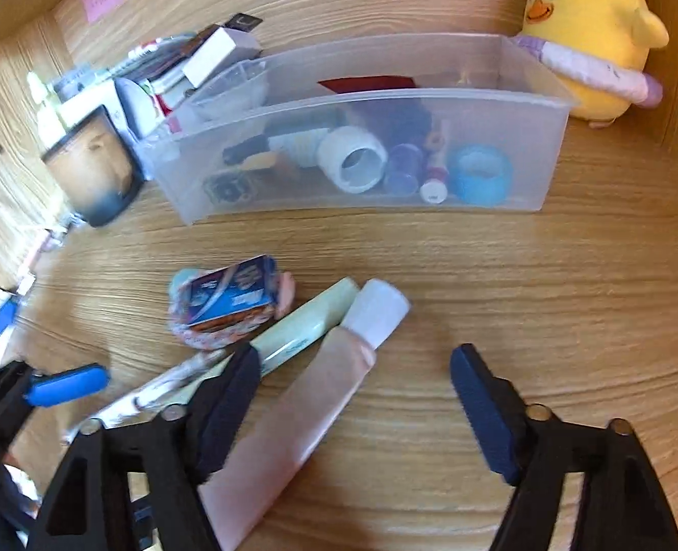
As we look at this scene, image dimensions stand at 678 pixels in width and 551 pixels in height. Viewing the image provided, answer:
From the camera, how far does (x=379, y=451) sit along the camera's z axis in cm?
10.7

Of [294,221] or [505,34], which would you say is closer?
[294,221]

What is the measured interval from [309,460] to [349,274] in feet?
0.31

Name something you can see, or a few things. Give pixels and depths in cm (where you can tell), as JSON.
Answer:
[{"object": "pink tube", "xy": [303, 405], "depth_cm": 11.4}, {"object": "clear bin", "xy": [360, 201]}, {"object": "small box", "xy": [229, 293], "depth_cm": 14.2}, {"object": "pale green stick", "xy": [303, 324], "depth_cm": 13.5}]

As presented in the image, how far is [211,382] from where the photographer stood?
8.7 cm

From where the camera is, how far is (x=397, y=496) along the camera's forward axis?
3.71 inches

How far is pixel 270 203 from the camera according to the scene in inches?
7.93

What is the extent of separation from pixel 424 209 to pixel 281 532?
0.18 metres

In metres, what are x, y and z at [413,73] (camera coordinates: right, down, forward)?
(0.065, -0.182, 0.235)

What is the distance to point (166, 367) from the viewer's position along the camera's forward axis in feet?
0.50

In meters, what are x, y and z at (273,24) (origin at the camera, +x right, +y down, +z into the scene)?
(-0.085, -0.305, 0.289)

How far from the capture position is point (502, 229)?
156 mm

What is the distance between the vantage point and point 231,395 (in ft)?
0.29

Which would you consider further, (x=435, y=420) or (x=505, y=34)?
(x=505, y=34)

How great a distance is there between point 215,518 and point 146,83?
393 mm

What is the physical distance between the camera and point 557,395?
9.9 cm
